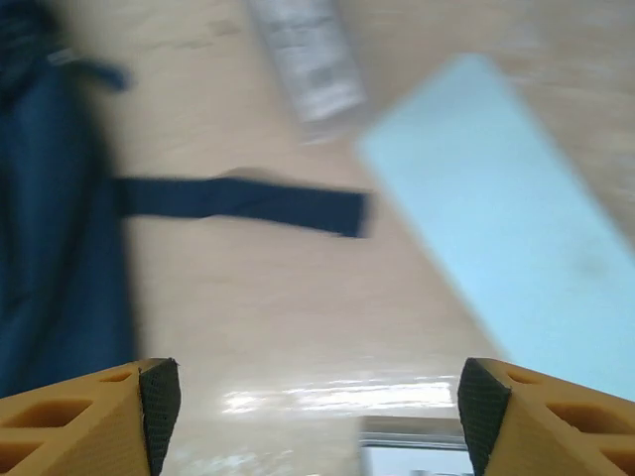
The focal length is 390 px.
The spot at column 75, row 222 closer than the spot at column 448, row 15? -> nope
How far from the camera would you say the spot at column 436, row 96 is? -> 0.182 metres
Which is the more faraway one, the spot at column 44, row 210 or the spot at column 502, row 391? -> the spot at column 44, row 210
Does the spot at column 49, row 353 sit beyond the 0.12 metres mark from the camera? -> yep
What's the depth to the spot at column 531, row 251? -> 0.181 metres
